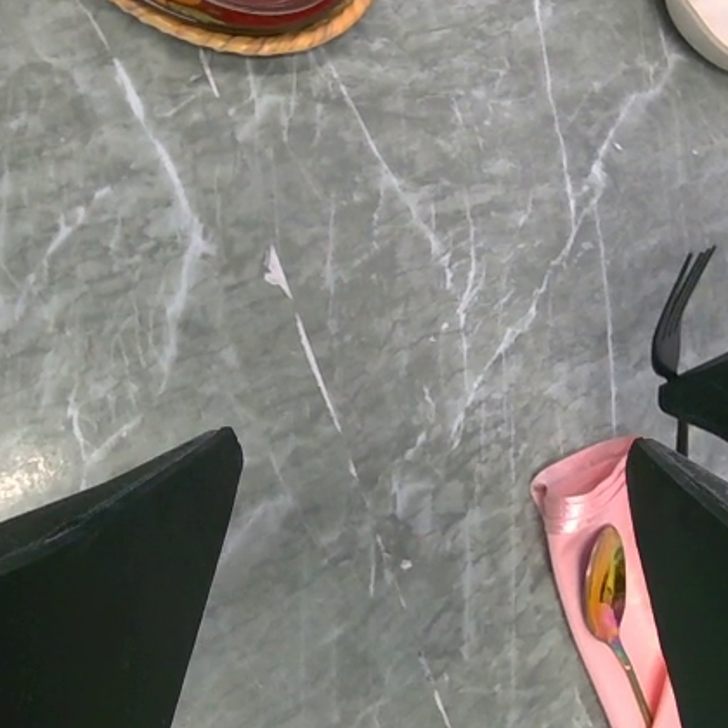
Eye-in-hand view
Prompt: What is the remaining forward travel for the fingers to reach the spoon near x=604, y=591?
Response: roughly 6 centimeters

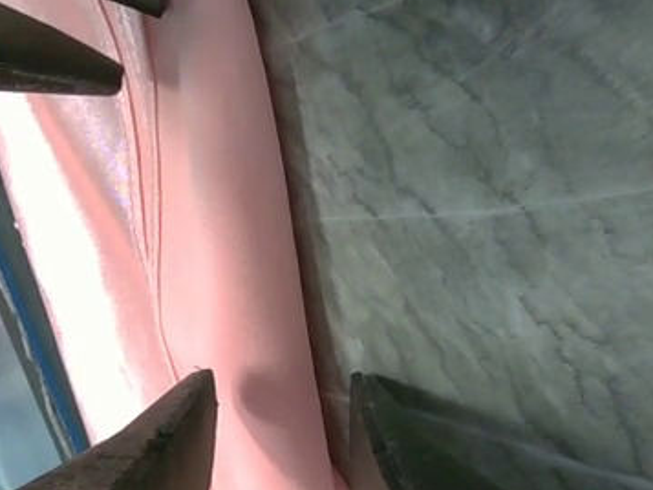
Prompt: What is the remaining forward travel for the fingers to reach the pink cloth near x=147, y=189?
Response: roughly 6 centimeters

